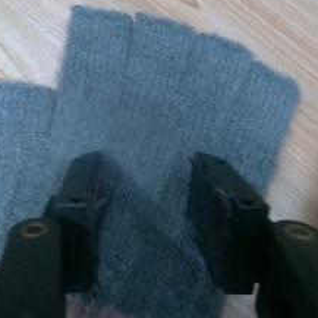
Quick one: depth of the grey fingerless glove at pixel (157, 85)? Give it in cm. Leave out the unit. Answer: 10.5
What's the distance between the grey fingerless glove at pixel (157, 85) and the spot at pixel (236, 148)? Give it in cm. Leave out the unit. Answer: 3.3
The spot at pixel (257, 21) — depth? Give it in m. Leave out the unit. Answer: 0.143
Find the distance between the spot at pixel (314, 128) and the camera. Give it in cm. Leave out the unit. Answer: 13.4
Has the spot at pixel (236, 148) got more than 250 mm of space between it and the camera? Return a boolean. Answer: false
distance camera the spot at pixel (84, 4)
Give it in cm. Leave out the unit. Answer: 13.1
